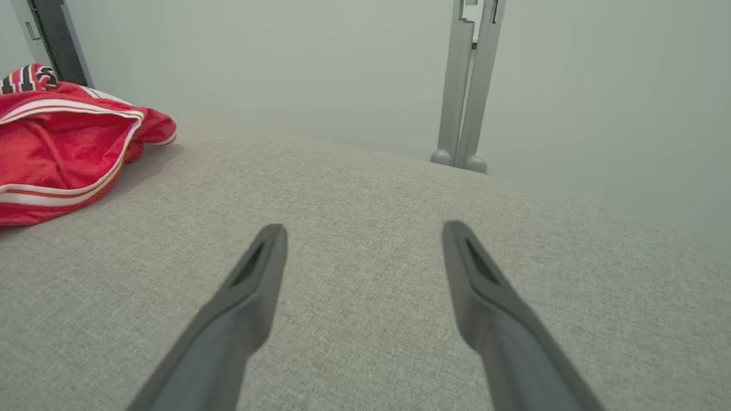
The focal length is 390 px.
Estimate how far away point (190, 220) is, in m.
0.317
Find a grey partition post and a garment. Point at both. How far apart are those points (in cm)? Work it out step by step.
Grey partition post: at (464, 100), depth ~ 67.8 cm
Garment: at (35, 142), depth ~ 34.4 cm
Gap in the image plane ~ 49.8 cm
Depth gap = 67.8 - 34.4 = 33.4 cm
Distance = sqrt(gap in the image plane**2 + depth gap**2) = sqrt(49.8**2 + 33.4**2) = 60.0 cm
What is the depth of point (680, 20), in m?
0.496
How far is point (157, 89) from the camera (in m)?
0.989
